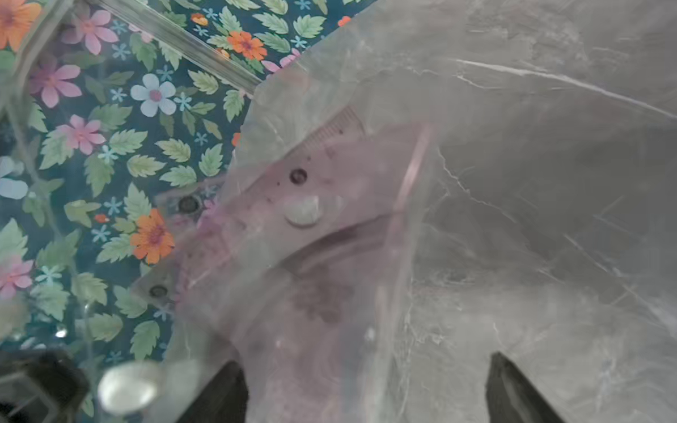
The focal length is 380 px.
depth difference (the surface at (193, 58) farther than the surface at (582, 8)) (meters) = 0.572
the surface at (602, 128) depth (meters) = 0.252
distance from camera to the surface at (604, 53) (meters) = 0.265
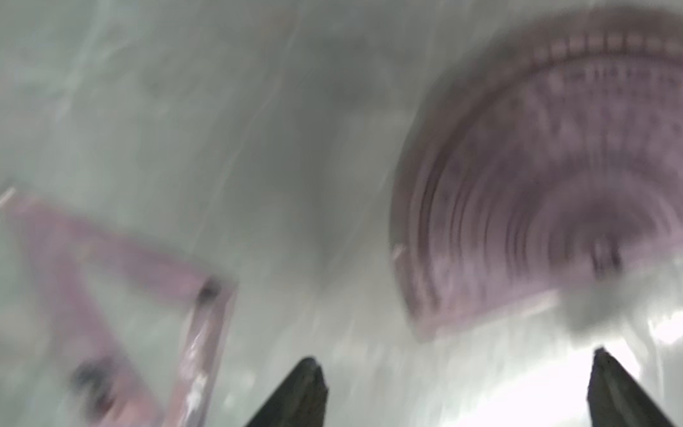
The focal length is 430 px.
the surface at (636, 220) depth (meters) = 0.092
distance from camera to the surface at (230, 101) (meters) = 0.118
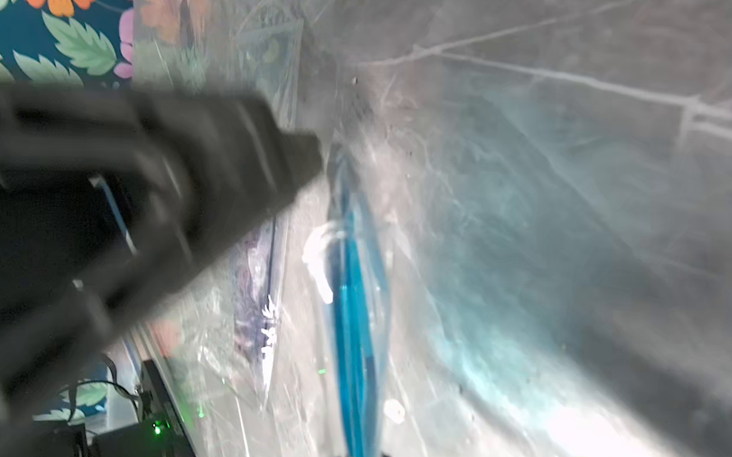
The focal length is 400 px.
the surface at (432, 184) depth (meters) = 0.151
distance from camera to the surface at (144, 30) (meters) = 0.422
